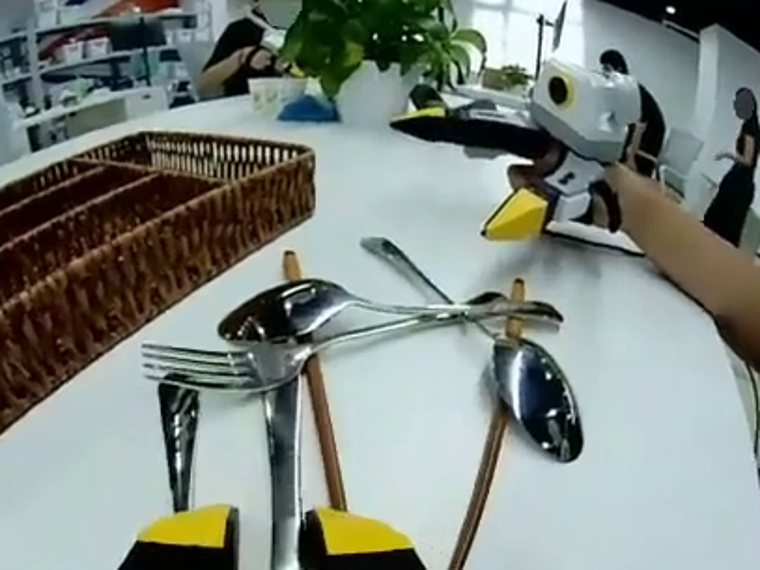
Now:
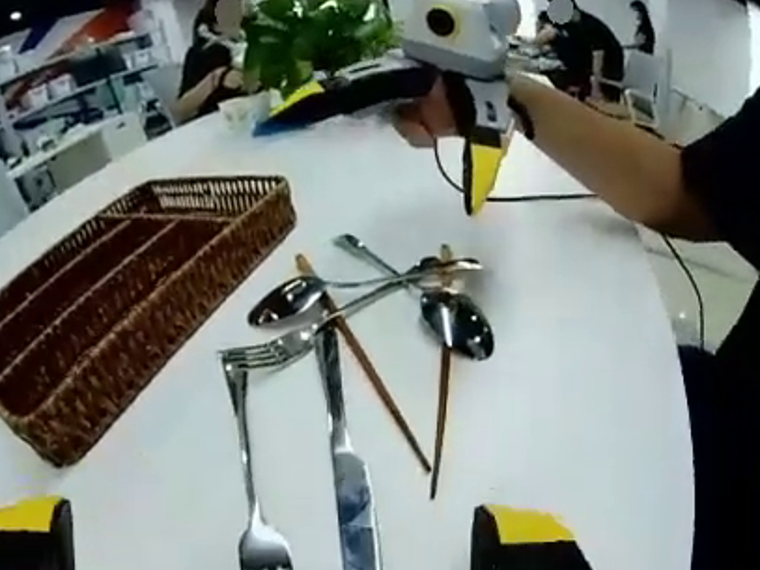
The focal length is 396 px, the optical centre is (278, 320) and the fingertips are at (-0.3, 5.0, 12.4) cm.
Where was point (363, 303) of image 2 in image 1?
[395, 334]
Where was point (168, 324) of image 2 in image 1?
[97, 310]
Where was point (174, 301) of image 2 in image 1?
[113, 279]
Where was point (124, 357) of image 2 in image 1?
[12, 348]
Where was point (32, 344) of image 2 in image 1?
out of view
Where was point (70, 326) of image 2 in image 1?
out of view
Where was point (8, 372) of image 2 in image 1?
out of view
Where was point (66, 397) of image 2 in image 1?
out of view
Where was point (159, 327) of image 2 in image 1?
[79, 313]
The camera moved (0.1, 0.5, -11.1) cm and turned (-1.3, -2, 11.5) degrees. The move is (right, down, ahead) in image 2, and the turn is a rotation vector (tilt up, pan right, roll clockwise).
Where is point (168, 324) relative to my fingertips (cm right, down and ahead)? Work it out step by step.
Match in image 1: (97, 310)
Lens distortion: too large to triangulate
Estimated depth ≈ 29.1 cm
Right of the camera ≈ -8.3 cm
Down from the camera ≈ 0.3 cm
Offset = (right, down, depth) - fingertips = (-8.3, 0.3, 29.1) - (-0.3, 5.0, 12.4) = (-8.0, -4.7, 16.7) cm
Is that point where the fingertips would close? no
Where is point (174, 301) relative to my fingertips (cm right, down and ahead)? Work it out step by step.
Match in image 1: (113, 279)
Lens distortion: too large to triangulate
Estimated depth ≈ 29.0 cm
Right of the camera ≈ -7.8 cm
Down from the camera ≈ -1.4 cm
Offset = (right, down, depth) - fingertips = (-7.8, -1.4, 29.0) - (-0.3, 5.0, 12.4) = (-7.5, -6.4, 16.6) cm
Is that point where the fingertips would close? no
